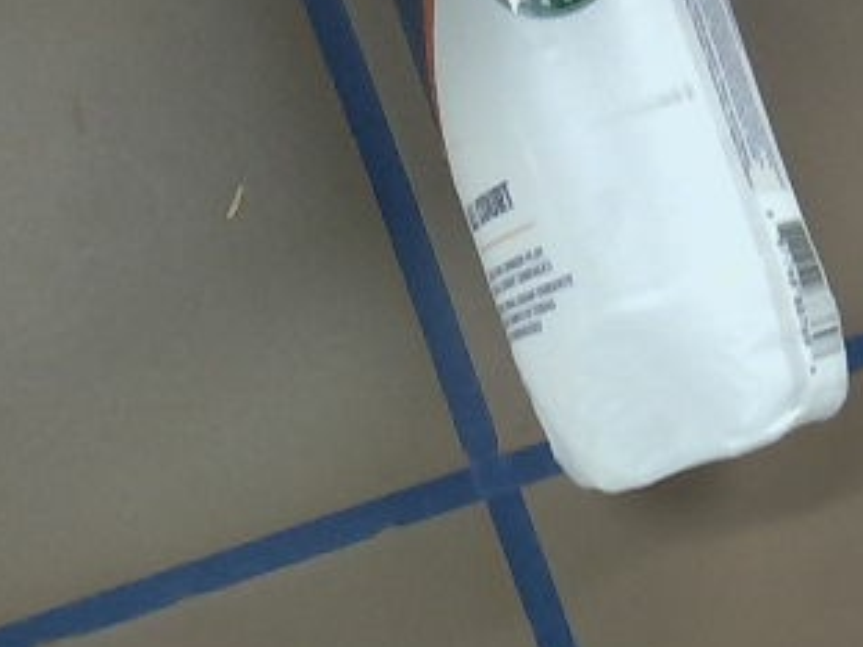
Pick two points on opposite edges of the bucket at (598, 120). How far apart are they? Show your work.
Actual size ≈ 7.4 cm
Edges: (444, 136), (739, 33)
Size in the image = sqrt((739 - 444)^2 + (136 - 33)^2) = 312 px
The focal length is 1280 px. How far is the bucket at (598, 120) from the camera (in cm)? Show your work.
Depth = focal length * actual size / size in the image = 1280 * 7.4 / 312 = 30.4 cm
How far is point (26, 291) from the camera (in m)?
0.377
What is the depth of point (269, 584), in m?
0.376
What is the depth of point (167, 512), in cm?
37.7
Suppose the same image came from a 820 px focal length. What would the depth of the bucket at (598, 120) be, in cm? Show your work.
Depth = focal length * actual size / size in the image = 820 * 7.4 / 312 = 19.4 cm
